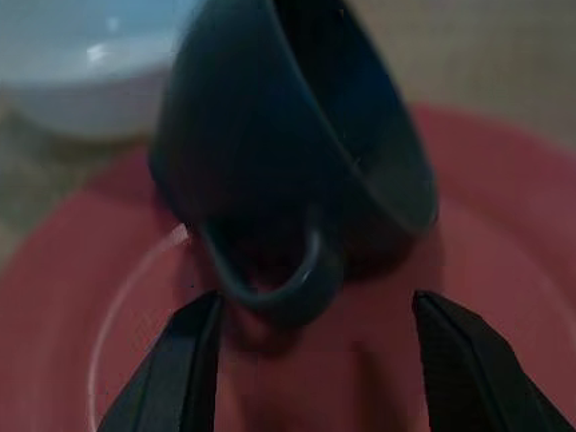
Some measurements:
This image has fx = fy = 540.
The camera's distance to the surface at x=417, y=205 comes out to 0.171 metres.
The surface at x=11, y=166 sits 0.242 metres from the camera.
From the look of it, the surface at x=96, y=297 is 0.164 metres from the camera.
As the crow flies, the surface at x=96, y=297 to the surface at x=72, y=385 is 0.030 metres.
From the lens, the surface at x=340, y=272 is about 0.137 metres away.
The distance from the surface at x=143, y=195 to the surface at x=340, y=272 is 0.092 metres.
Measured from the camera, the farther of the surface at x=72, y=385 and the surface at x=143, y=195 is the surface at x=143, y=195.
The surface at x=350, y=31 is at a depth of 0.186 metres.
